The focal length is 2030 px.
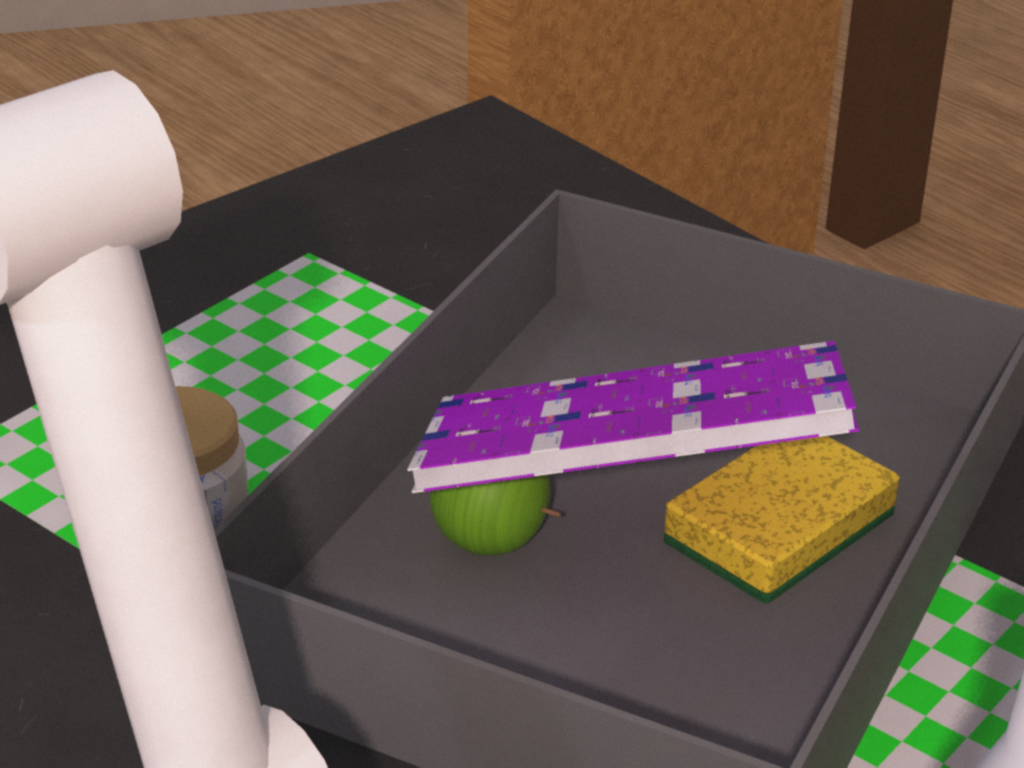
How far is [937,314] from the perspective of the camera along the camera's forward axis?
115.1cm

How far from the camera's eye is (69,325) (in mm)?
680

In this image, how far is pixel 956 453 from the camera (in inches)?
44.78

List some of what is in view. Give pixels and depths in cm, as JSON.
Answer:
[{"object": "sponge", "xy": [780, 513], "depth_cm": 104.6}]

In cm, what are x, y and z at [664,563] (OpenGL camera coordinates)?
(7.9, -9.3, -105.4)

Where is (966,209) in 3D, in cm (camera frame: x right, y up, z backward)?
(63.5, 24.4, -283.1)

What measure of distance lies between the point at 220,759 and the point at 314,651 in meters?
0.184

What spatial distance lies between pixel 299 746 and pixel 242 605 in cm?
17.2

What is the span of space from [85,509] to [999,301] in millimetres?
2082

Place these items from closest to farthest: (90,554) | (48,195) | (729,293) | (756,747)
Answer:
(48,195) → (90,554) → (756,747) → (729,293)

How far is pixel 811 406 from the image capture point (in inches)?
36.72

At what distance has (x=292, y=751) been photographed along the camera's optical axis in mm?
769

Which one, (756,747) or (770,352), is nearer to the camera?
(756,747)

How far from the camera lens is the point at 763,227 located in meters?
2.495

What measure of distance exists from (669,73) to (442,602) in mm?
1316

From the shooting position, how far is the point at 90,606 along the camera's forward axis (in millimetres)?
1023

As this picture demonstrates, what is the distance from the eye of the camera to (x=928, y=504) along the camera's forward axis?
43.25 inches

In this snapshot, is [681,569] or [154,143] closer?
[154,143]
